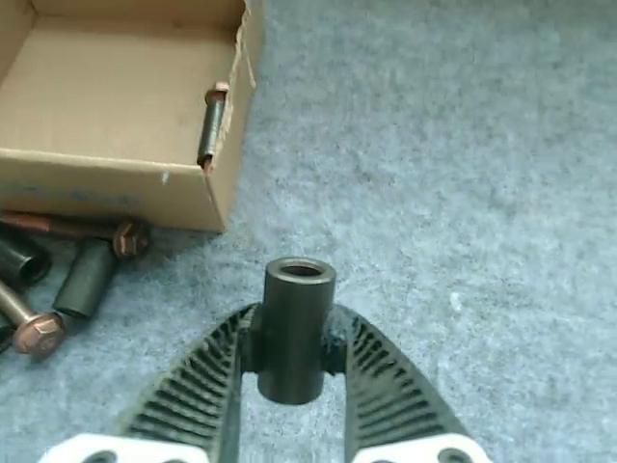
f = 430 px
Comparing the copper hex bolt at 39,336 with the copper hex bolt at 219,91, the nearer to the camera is the copper hex bolt at 39,336.
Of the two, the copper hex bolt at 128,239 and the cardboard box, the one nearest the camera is the copper hex bolt.
